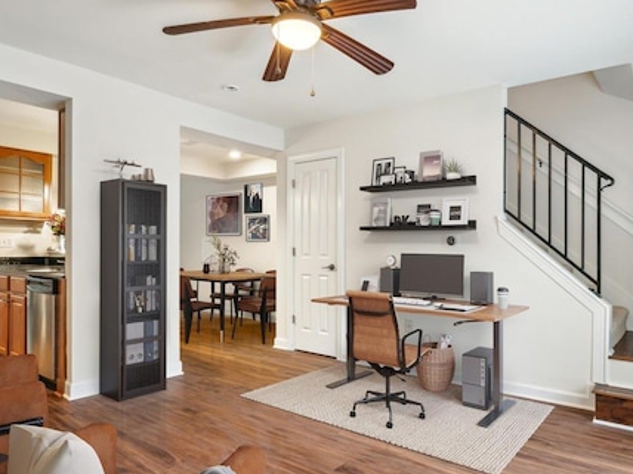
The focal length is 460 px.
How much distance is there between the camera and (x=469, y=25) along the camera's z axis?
2.91 metres

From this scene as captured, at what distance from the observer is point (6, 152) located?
594cm

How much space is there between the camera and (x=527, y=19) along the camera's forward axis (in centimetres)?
279

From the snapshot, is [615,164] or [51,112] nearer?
[615,164]

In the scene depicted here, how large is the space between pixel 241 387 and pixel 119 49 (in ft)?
9.22

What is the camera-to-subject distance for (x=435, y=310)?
3423 millimetres

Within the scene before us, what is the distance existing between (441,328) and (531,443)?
1.52 metres

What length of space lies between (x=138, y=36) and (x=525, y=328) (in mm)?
3614

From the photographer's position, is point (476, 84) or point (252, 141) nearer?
point (476, 84)

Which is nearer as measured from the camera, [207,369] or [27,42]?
[27,42]

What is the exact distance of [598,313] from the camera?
3.28 m

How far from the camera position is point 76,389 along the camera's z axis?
3.94 metres

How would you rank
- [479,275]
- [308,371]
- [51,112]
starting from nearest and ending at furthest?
[479,275] < [308,371] < [51,112]

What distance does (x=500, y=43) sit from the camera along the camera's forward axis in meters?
3.12

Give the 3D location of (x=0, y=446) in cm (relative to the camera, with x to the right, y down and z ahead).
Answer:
(-129, 87, 203)

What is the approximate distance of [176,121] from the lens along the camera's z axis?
464 centimetres

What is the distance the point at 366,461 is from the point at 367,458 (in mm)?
36

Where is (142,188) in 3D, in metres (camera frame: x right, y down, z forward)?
(-1.43, -0.40, 4.07)

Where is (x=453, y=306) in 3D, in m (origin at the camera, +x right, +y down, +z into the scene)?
(1.09, 0.55, 3.58)

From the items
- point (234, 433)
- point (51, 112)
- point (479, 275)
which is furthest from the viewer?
point (51, 112)

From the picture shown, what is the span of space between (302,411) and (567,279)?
89.7 inches

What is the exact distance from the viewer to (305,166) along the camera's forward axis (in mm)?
5384

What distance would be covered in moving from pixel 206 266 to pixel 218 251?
3.78 feet
